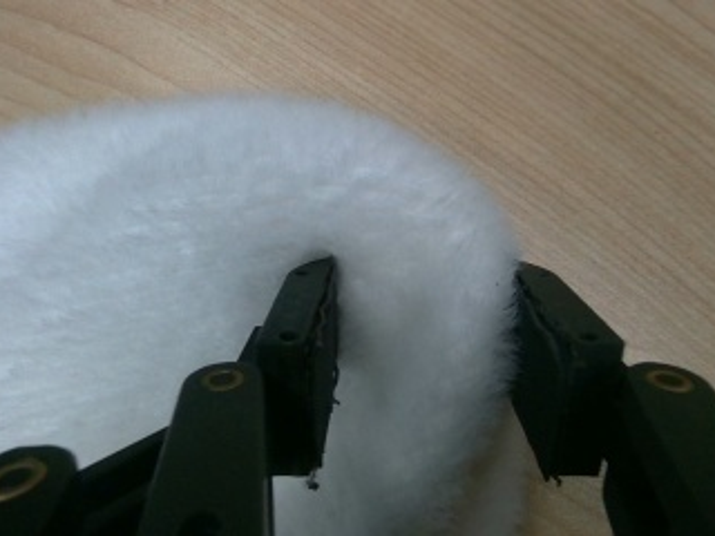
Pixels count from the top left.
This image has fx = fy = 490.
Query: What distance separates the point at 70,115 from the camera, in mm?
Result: 138
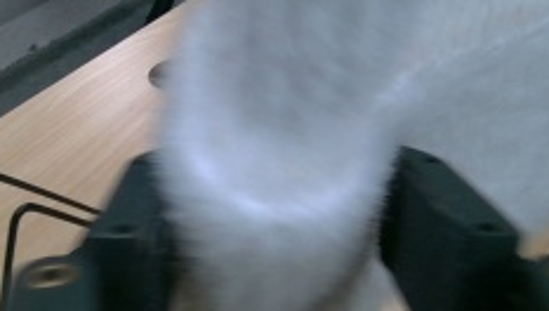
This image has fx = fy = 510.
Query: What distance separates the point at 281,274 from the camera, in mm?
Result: 89
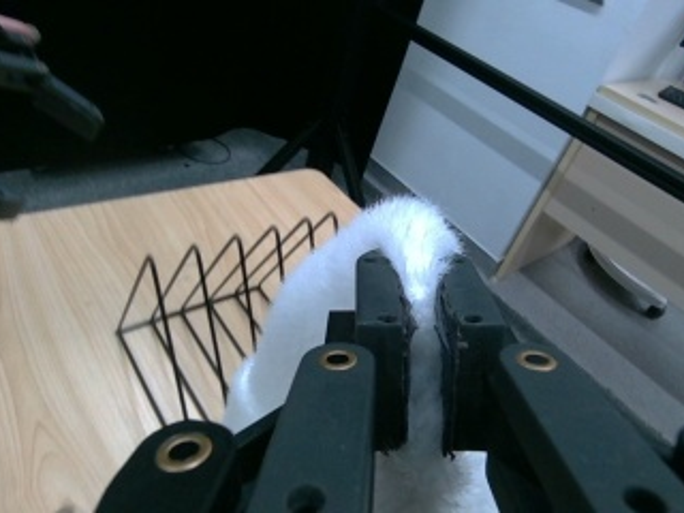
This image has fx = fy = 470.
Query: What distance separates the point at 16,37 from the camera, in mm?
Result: 305
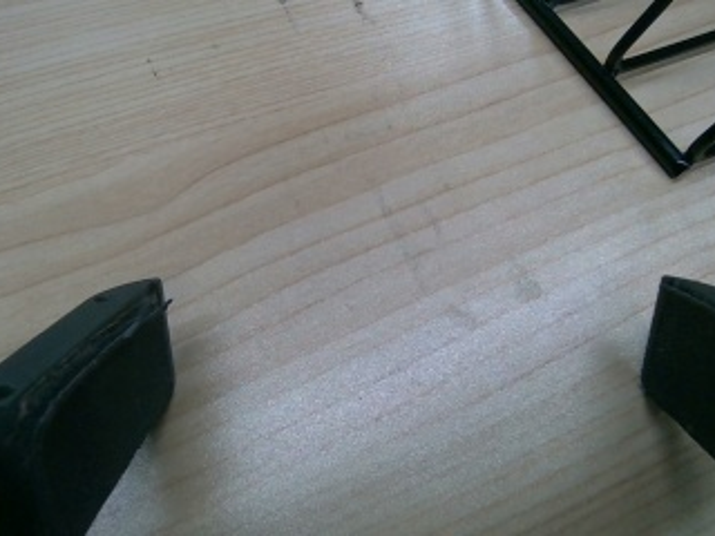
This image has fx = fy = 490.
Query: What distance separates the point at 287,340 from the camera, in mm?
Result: 107
